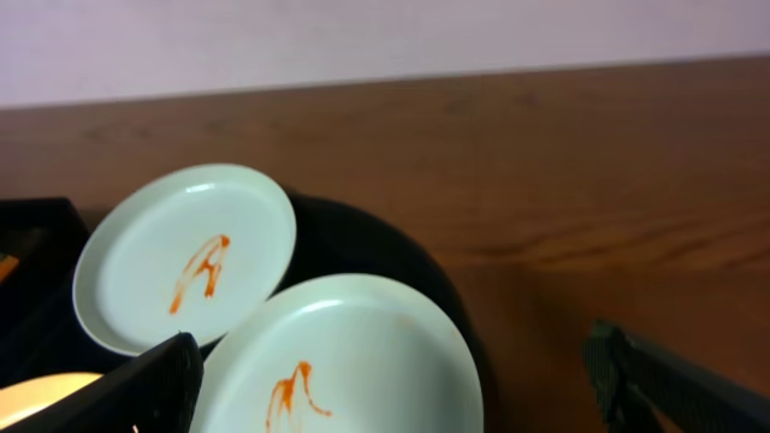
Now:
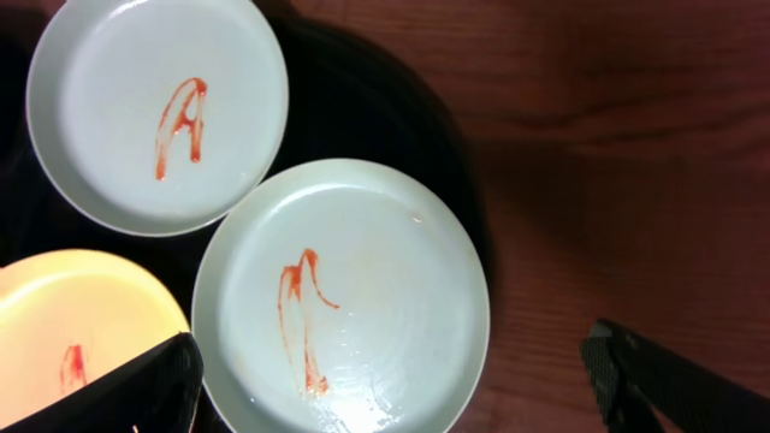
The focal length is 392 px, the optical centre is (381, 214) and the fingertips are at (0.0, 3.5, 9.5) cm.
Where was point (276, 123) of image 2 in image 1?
[282, 263]
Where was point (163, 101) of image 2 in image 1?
[191, 253]
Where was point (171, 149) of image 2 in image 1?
[189, 288]
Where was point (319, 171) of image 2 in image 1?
[319, 288]
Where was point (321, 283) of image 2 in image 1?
[314, 392]
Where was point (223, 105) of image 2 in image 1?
[240, 253]
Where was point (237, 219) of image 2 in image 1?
[238, 336]
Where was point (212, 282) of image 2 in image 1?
[205, 398]
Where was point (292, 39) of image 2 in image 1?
[302, 209]
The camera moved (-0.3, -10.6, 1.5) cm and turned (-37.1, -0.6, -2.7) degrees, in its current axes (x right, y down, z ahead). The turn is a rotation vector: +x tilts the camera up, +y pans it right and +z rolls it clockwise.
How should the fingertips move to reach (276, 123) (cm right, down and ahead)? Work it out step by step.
Same point in image 1: (282, 263)
Lens distortion: small
With the camera's turn undone = (282, 263) rotated by (37.1, 0.6, 2.7) degrees = (276, -18)
Parallax in y = -18 − 123 = -141 px
Pixels from centre = -18 − 214 = -232 px
Depth = (focal length × move down − pixels from centre × move ahead) / parallax = (392 × (-10.6) − (-232) × 1.5) / (-141) = (-4155.2 − (-348)) / (-141) = -3807.2 / (-141) = 27.0 cm
Right of the camera = (x − centre x) × depth / focal length = (276 − 381) × 27.0 / 392 = -7.2 cm
Down from the camera = (y − centre y) × depth / focal length = (123 − 214) × 27.0 / 392 = -6.3 cm
Offset = (right, down, depth) − fingertips = (-7.2, -6.3, 27.0) − (0.0, 3.5, 9.5) = (-7.2, -9.8, 17.5) cm
Between the fingers? no
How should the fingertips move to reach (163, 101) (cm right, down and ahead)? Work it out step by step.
Same point in image 1: (191, 253)
Lens distortion: small
With the camera's turn undone = (191, 253) rotated by (37.1, 0.6, 2.7) degrees = (168, -36)
Parallax in y = -36 − 101 = -137 px
Pixels from centre = -36 − 214 = -250 px
Depth = (focal length × move down − pixels from centre × move ahead) / parallax = (392 × (-10.6) − (-250) × 1.5) / (-137) = (-4155.2 − (-375)) / (-137) = -3780.2 / (-137) = 27.6 cm
Right of the camera ≈ -15.6 cm
Down from the camera ≈ -8.1 cm
Offset = (right, down, depth) − fingertips = (-15.6, -8.1, 27.6) − (0.0, 3.5, 9.5) = (-15.6, -11.6, 18.1) cm
Between the fingers? no
